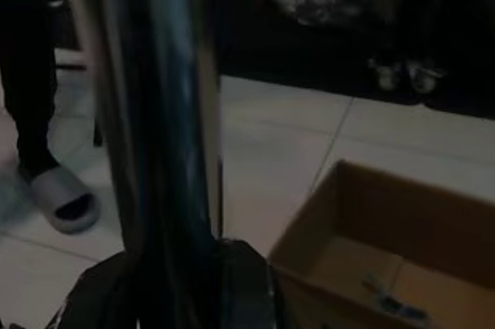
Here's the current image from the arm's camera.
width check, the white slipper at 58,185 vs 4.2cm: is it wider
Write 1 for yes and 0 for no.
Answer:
1
